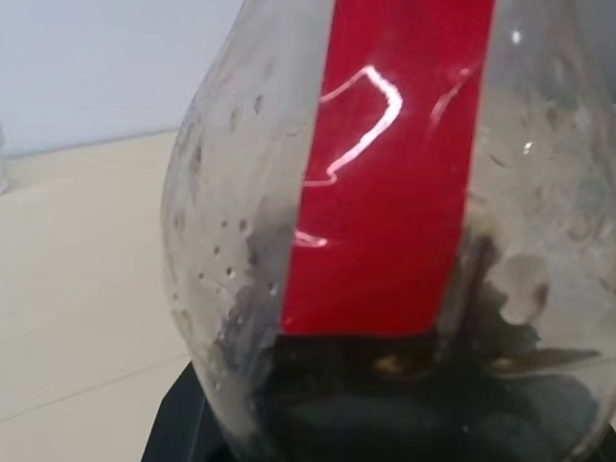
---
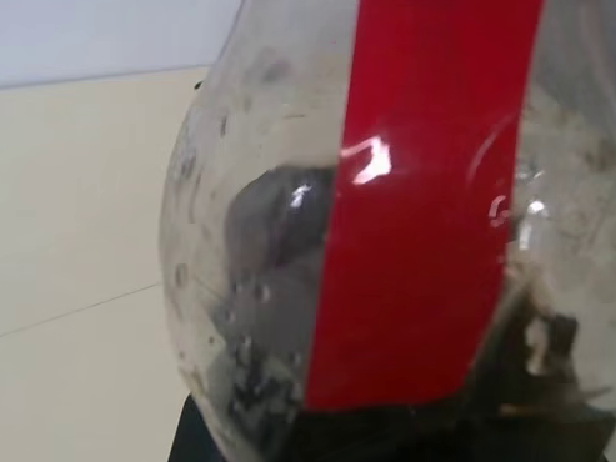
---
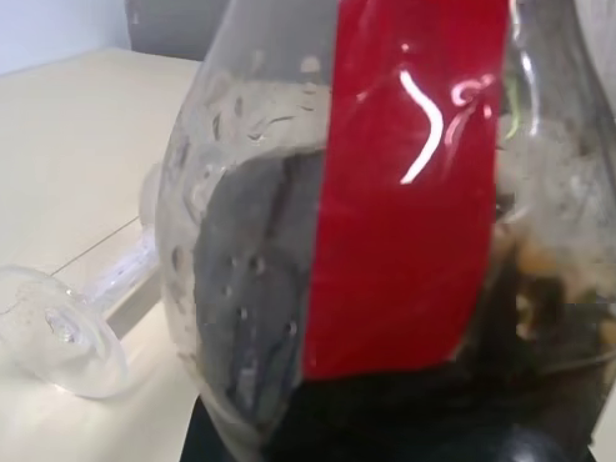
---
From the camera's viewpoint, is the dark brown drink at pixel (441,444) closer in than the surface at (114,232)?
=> yes
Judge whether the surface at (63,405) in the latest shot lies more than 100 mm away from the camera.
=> yes
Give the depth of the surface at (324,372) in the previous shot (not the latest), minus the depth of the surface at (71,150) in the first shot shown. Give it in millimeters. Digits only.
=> -465
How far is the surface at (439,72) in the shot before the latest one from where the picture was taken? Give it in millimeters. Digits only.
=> 82
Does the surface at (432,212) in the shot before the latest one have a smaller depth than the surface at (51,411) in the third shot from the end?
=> yes
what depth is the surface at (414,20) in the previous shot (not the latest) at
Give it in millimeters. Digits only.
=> 82
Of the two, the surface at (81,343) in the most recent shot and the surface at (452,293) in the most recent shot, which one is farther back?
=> surface at (81,343) in the most recent shot
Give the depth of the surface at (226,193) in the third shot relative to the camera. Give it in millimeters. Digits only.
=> 141
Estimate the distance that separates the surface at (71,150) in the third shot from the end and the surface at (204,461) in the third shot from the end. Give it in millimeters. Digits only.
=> 549
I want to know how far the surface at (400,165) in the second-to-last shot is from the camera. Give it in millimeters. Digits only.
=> 80
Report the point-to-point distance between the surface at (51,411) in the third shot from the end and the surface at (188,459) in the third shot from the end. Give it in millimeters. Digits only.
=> 194
